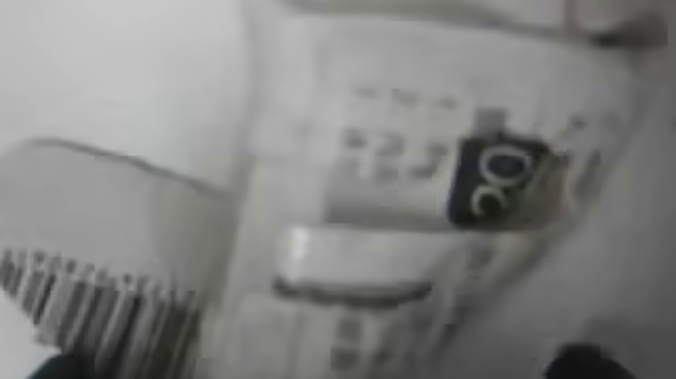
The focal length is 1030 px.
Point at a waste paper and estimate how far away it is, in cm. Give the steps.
Position in the image: (394, 129)
Endpoints: (246, 21), (512, 279)
Size in the image = sqrt((512 - 246)**2 + (279 - 21)**2) = 371 px
True size ~ 4.3 cm
Depth = focal length * true size / size in the image = 1030 * 4.3 / 371 = 11.9 cm
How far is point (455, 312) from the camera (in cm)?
12.2
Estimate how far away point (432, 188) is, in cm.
11.9
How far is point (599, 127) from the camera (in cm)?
11.6
